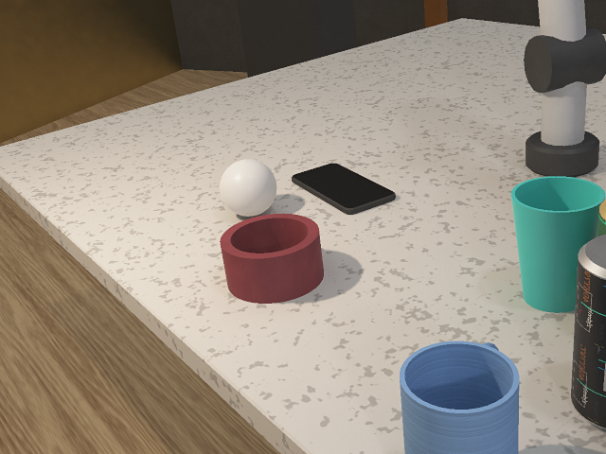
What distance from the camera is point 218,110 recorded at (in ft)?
4.304

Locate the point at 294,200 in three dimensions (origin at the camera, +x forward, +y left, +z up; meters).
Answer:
(0.917, 0.010, 0.032)

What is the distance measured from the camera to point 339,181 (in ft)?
3.074

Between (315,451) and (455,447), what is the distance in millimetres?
138

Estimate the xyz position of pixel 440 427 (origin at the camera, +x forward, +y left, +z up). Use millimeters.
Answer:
(408, -74, -108)

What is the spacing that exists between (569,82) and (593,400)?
1.510 feet

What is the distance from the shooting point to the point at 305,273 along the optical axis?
707 millimetres

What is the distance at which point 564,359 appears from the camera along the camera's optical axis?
582 millimetres

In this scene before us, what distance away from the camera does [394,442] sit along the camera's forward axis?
0.521 m

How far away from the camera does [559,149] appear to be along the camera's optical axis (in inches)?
34.54

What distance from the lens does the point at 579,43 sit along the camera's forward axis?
2.751 ft

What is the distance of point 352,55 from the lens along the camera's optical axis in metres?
1.569

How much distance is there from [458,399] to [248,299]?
0.931 ft

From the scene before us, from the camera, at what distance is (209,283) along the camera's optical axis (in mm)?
755

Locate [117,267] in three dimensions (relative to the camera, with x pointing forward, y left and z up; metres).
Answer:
(0.810, 0.199, -0.043)
